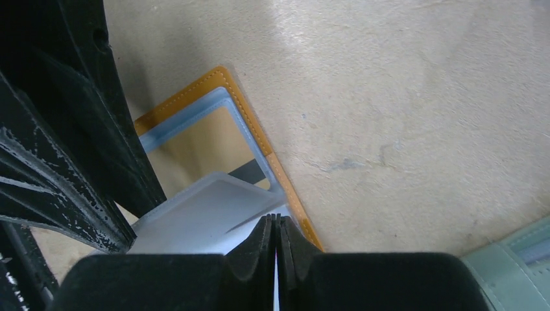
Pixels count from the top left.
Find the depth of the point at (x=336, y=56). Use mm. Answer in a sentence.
The camera is separated from the point at (x=336, y=56) by 153 millimetres.

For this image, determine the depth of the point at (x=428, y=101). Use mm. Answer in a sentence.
The z-distance from the camera to the point at (x=428, y=101) is 147 millimetres.

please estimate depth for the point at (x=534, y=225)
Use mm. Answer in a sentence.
The scene depth at the point at (x=534, y=225) is 142 millimetres.

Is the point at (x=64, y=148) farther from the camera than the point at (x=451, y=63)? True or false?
False.

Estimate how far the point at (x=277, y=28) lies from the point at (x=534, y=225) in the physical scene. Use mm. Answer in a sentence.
Measured point to point, the point at (x=534, y=225) and the point at (x=277, y=28) are 170 millimetres apart.

